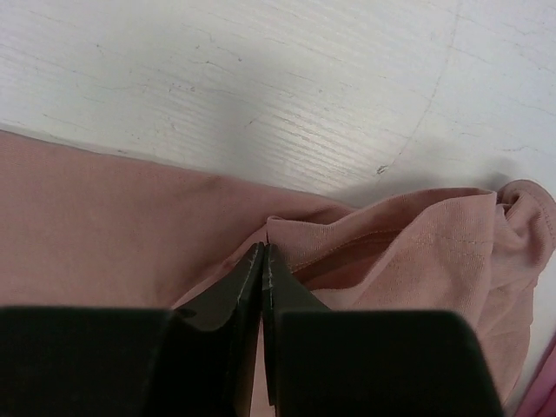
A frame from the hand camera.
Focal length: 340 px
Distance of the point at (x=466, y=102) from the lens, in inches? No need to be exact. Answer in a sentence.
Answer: That's 6 inches.
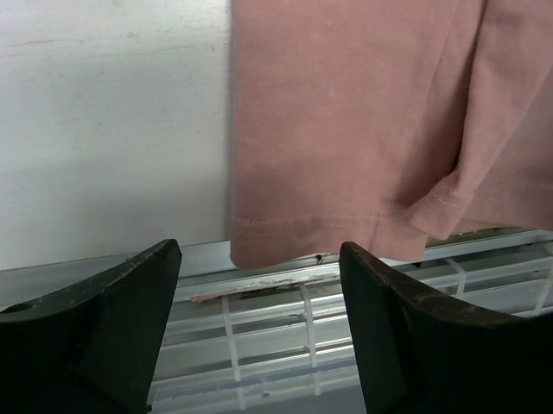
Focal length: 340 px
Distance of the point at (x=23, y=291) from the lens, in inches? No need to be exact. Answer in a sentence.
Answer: That's 7 inches.
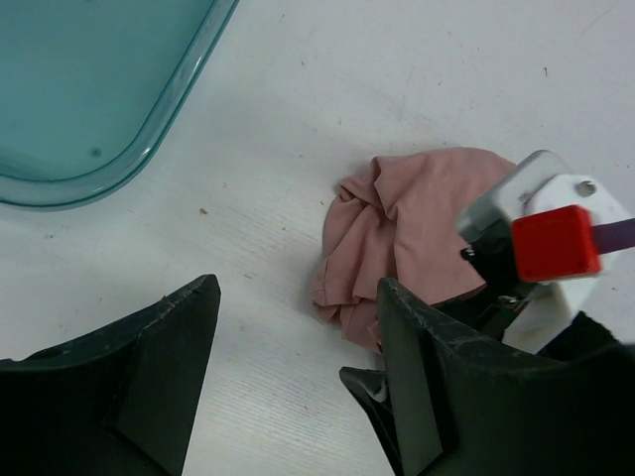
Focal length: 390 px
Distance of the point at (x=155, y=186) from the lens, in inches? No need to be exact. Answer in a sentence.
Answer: That's 13 inches.
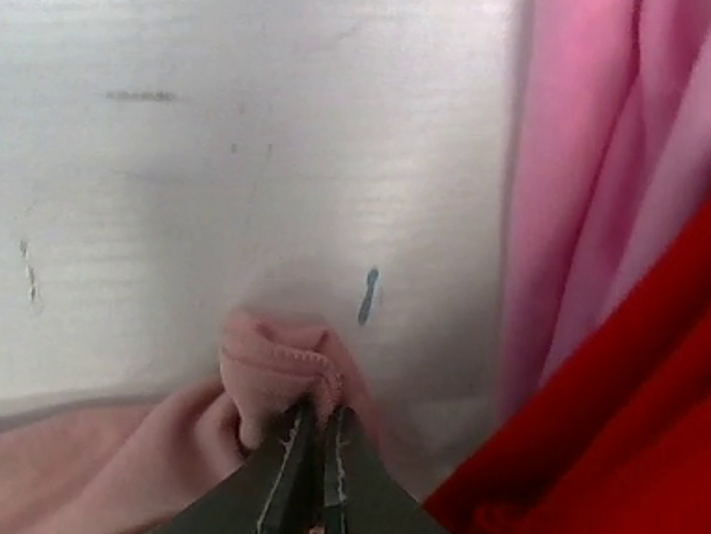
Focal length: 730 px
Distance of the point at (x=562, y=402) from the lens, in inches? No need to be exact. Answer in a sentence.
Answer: That's 4 inches.
